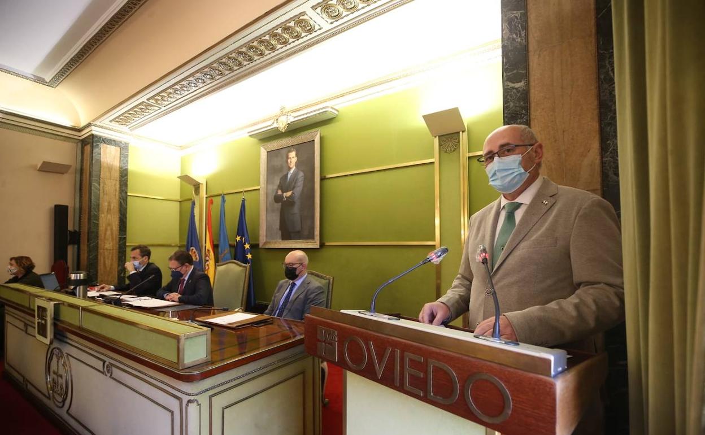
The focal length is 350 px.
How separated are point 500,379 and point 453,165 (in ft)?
9.68

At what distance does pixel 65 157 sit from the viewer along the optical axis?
19.1 feet

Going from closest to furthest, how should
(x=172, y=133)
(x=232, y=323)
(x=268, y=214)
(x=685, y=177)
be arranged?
(x=685, y=177) < (x=232, y=323) < (x=268, y=214) < (x=172, y=133)

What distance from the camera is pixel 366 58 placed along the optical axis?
388 centimetres

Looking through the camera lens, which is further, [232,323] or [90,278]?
[90,278]

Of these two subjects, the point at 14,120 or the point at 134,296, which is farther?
the point at 14,120

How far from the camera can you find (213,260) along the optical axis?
564 cm

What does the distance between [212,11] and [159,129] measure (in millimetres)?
3442

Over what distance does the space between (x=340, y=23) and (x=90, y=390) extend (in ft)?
11.1

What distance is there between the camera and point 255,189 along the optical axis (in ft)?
17.6

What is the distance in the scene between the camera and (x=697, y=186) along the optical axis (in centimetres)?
63

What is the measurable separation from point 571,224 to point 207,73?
430 centimetres

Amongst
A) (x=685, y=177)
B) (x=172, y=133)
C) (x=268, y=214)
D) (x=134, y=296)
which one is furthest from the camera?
(x=172, y=133)

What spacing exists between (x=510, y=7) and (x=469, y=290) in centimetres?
142

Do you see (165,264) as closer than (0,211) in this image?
No

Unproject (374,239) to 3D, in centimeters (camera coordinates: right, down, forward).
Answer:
(26, 26, 409)

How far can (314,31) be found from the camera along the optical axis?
132 inches

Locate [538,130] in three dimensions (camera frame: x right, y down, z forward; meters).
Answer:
(0.85, -0.40, 1.58)

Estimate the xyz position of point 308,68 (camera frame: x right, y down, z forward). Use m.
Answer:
(-0.52, -1.78, 4.12)

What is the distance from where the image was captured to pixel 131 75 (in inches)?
179

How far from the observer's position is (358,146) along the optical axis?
14.1ft

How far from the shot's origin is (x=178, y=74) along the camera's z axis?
165 inches

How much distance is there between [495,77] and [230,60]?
111 inches
